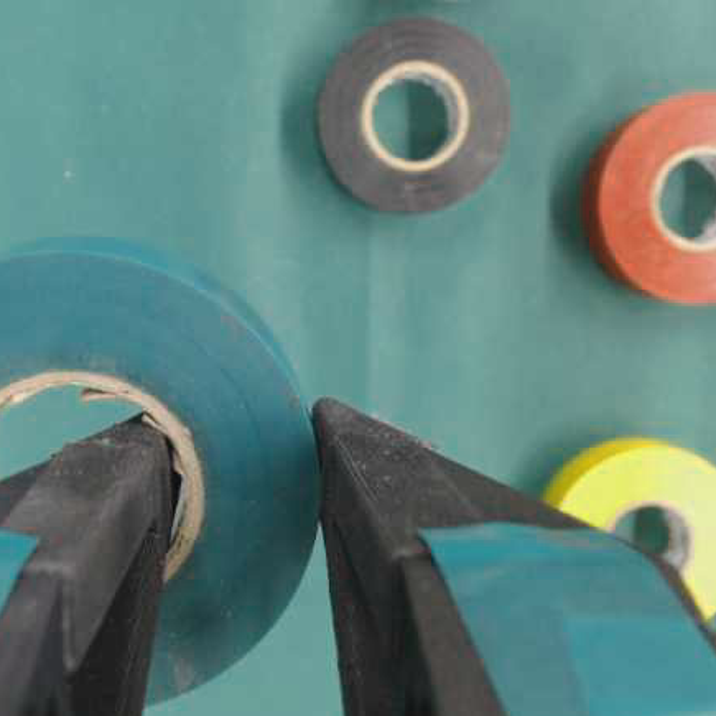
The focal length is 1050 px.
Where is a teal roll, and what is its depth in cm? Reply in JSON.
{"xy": [79, 308], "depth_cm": 14.4}
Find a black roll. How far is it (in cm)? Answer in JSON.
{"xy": [423, 50], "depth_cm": 36.0}
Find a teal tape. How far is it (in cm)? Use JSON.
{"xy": [618, 698], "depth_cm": 7.3}
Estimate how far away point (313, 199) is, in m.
0.382
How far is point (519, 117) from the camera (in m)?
0.381
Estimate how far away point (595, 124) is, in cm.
38.2
